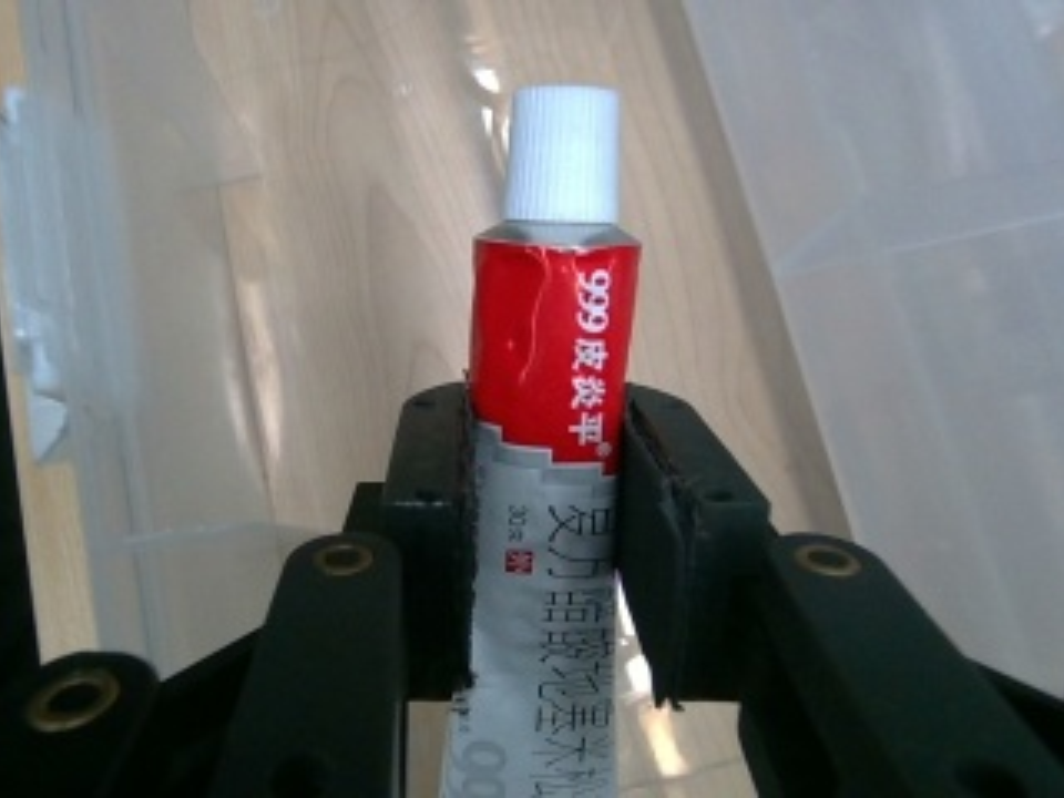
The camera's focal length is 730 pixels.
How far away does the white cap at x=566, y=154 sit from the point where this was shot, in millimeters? Approximately 91 mm.
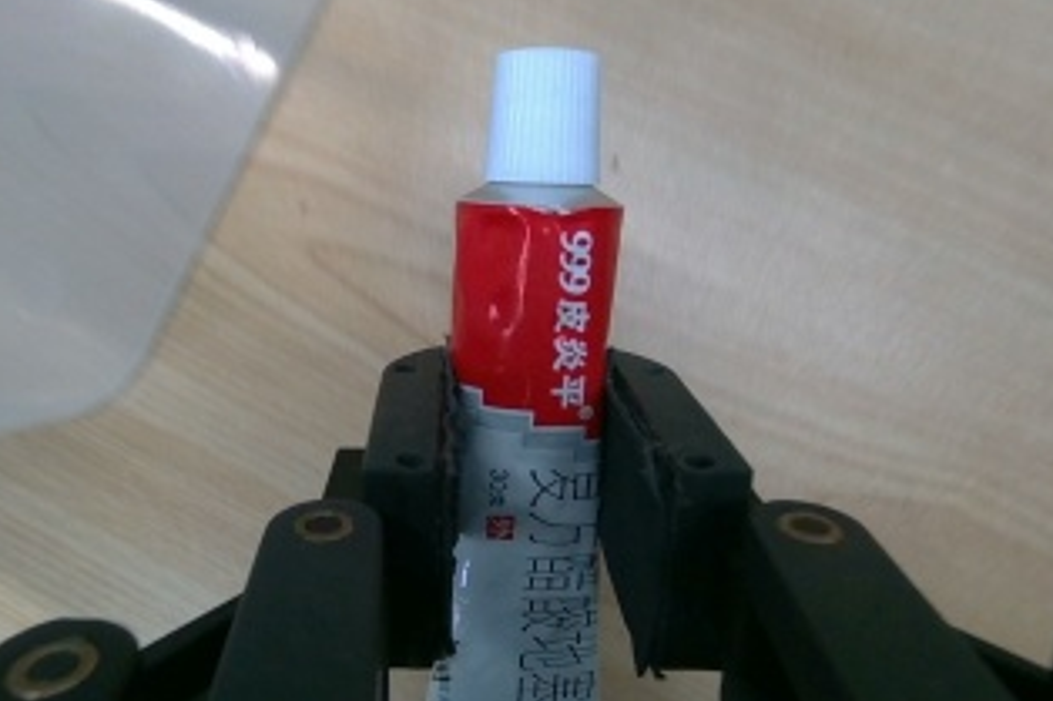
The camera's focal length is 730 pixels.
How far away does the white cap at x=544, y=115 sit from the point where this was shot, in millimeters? Approximately 91 mm.
